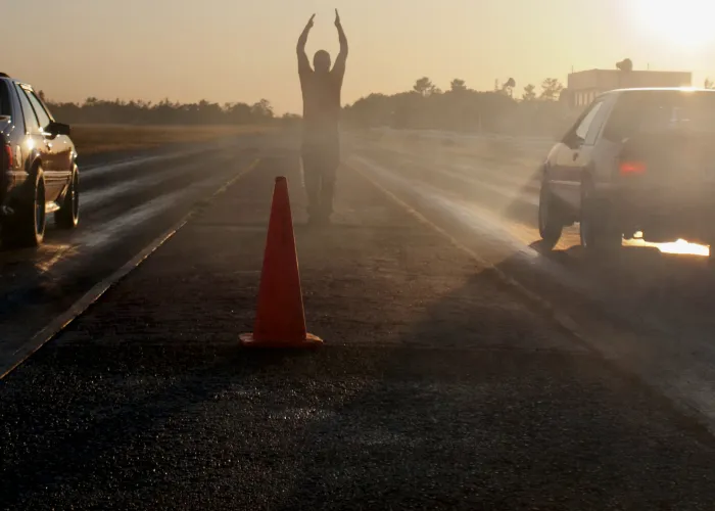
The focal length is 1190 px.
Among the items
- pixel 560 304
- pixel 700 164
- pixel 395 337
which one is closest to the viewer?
pixel 395 337

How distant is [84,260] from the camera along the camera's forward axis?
1219cm

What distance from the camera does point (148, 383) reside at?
6.42 metres

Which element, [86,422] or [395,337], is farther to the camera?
[395,337]

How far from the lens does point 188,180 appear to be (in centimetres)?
3147

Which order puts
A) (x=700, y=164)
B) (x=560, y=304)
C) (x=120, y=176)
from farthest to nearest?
1. (x=120, y=176)
2. (x=700, y=164)
3. (x=560, y=304)

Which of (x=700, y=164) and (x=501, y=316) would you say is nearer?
(x=501, y=316)

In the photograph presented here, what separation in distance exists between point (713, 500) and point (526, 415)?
139 centimetres

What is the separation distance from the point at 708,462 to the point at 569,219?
9206mm

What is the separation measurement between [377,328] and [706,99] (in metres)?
5.79

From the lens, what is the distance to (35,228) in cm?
1334

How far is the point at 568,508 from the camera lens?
4.42 metres

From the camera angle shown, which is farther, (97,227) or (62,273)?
(97,227)

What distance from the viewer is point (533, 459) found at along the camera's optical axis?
199 inches

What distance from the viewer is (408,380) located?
659 centimetres

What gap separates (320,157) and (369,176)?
58.5 ft

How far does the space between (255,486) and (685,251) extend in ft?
34.5

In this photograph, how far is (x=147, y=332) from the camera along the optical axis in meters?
7.95

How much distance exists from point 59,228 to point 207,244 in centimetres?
299

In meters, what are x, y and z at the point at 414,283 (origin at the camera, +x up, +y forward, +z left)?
(-0.25, 10.64, -0.51)

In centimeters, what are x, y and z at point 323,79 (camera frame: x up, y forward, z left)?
(234, 1581, 45)

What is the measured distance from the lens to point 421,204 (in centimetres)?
2158

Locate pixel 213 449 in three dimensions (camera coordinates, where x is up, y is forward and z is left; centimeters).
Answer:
(-84, 514, 62)
